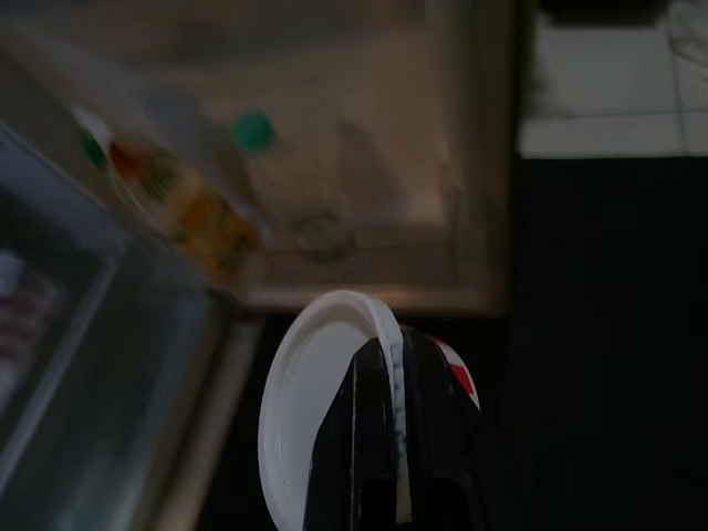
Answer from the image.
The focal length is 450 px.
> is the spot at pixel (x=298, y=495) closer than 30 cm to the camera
yes
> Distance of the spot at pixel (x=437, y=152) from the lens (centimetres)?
35.5 cm
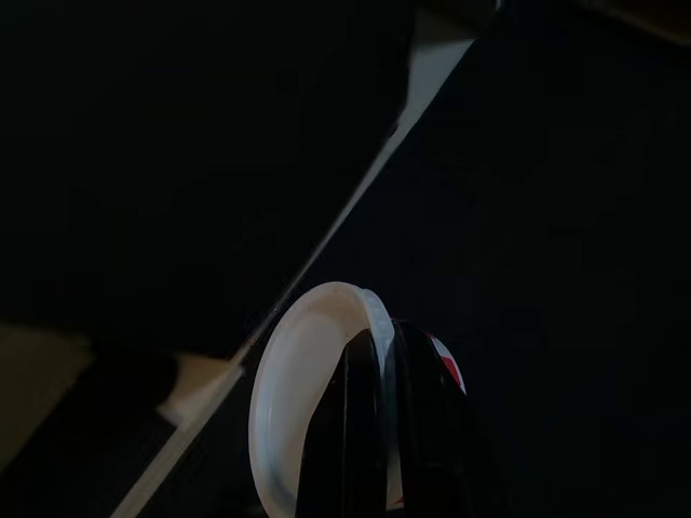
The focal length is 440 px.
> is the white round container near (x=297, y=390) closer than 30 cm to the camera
yes
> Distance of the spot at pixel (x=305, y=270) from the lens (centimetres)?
70.4 cm
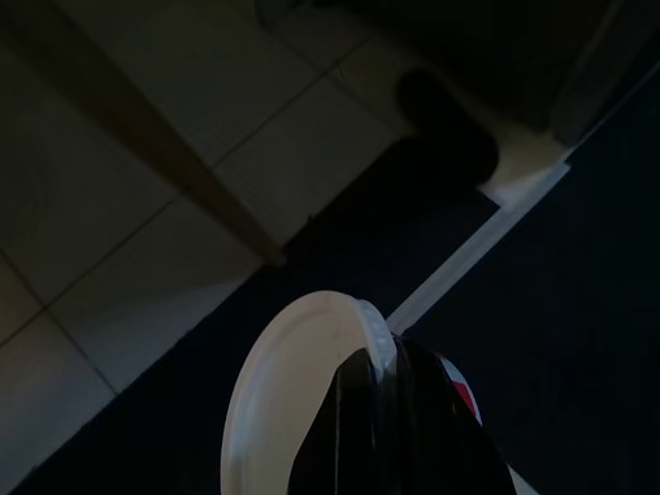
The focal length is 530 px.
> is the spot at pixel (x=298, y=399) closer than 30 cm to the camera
yes
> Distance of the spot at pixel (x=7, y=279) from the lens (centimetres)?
81.2 cm
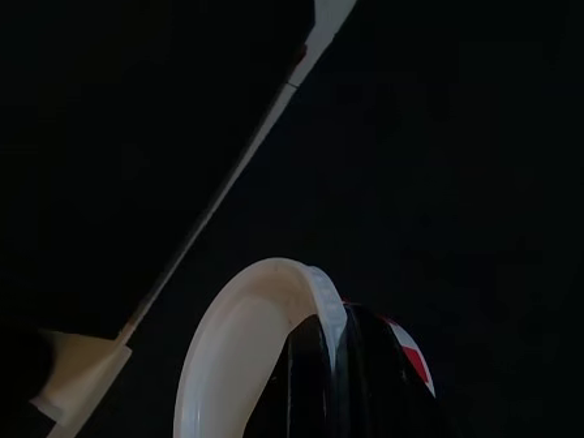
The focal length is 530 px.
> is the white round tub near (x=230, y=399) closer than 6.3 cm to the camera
no
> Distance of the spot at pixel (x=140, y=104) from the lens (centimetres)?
44.8 cm
